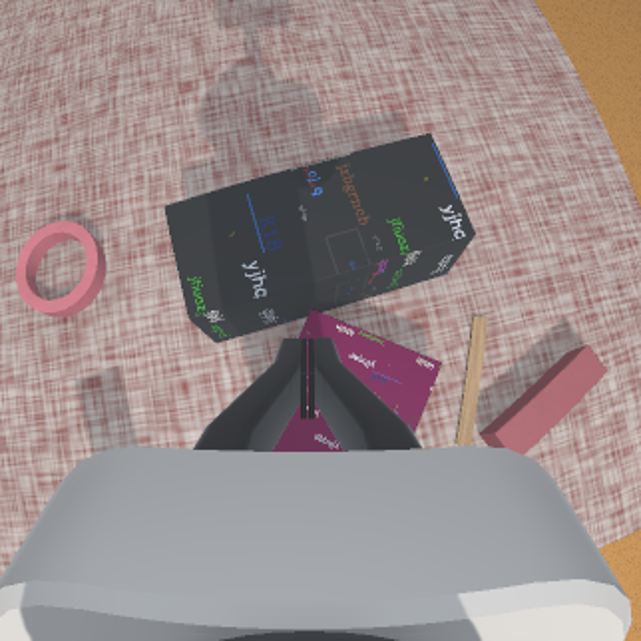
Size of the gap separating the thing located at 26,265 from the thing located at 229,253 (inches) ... 3.9
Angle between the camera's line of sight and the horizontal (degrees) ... 78
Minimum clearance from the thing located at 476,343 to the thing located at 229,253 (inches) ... 2.0
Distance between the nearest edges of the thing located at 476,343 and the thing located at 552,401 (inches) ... 0.3
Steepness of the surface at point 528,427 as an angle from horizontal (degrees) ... 0
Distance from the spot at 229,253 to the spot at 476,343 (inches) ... 10.0
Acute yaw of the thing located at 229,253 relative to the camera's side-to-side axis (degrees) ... 17
